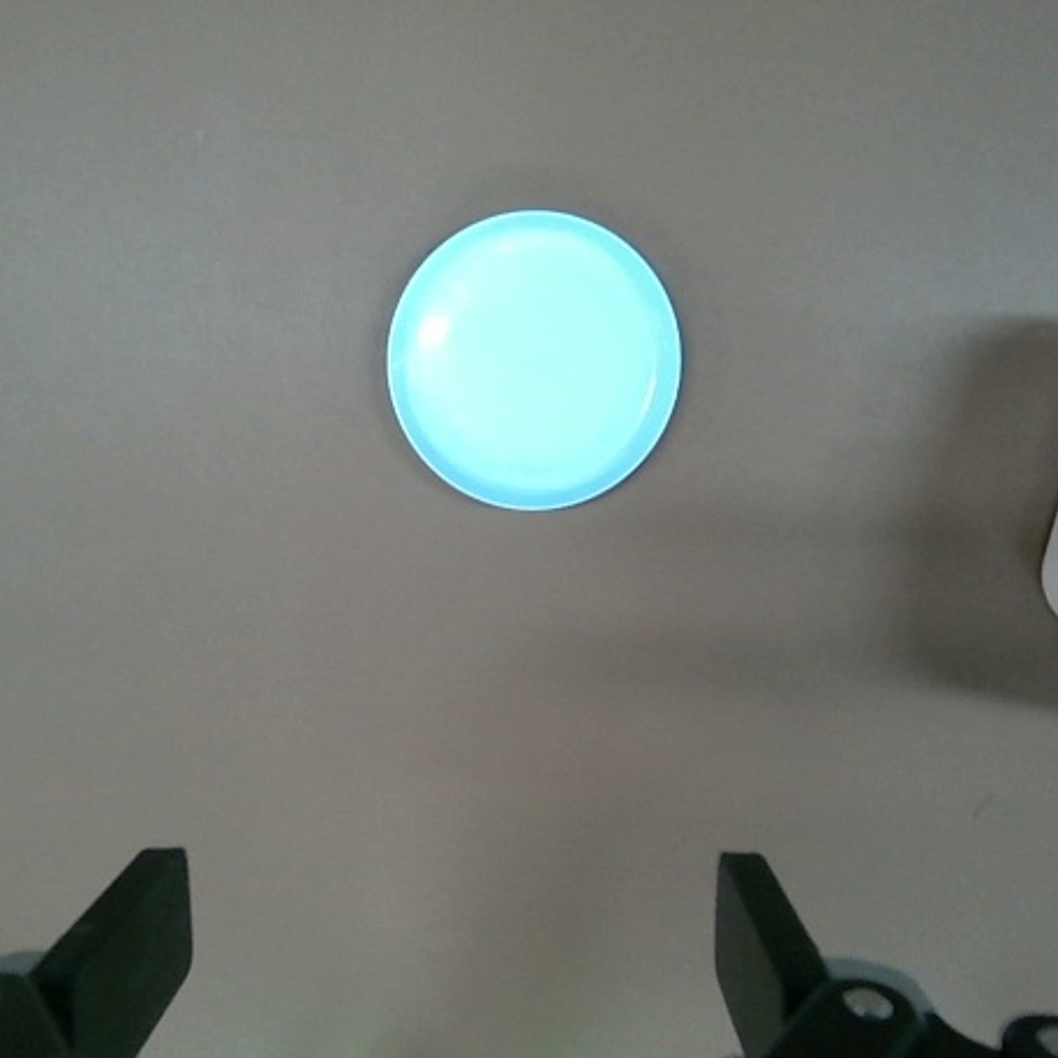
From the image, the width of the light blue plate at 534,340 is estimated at 186 mm.
